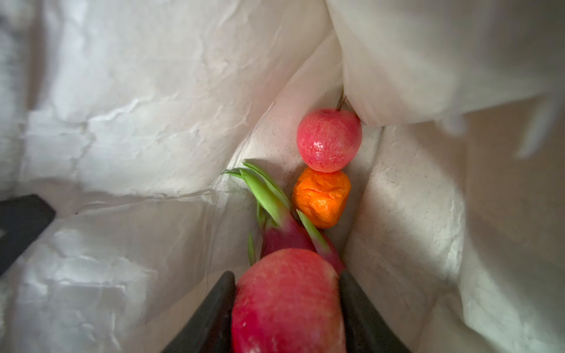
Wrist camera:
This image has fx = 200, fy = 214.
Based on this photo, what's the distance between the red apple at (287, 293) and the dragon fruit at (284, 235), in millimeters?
116 mm
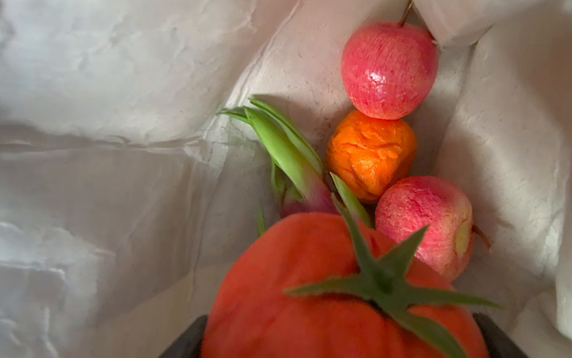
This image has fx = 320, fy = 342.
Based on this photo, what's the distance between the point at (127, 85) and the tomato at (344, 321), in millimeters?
124 mm
